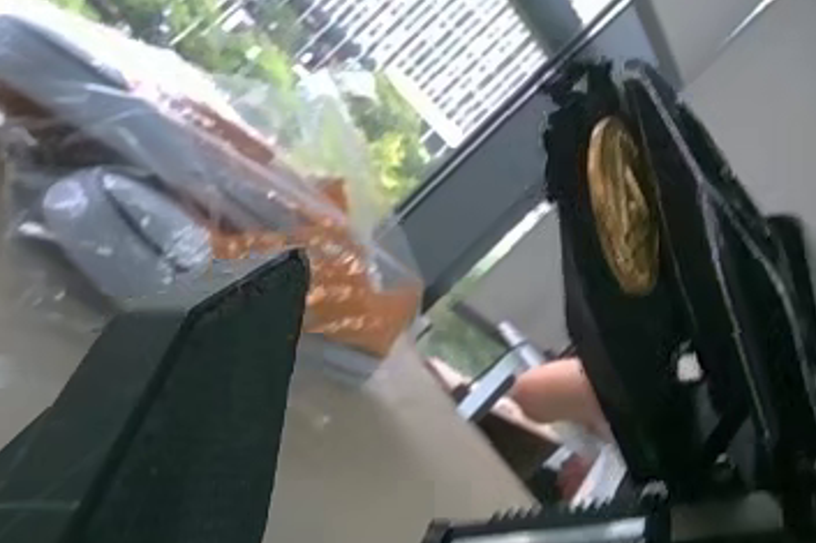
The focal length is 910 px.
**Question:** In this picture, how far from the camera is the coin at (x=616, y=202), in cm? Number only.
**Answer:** 12.8

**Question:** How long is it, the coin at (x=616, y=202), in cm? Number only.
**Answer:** 2.7

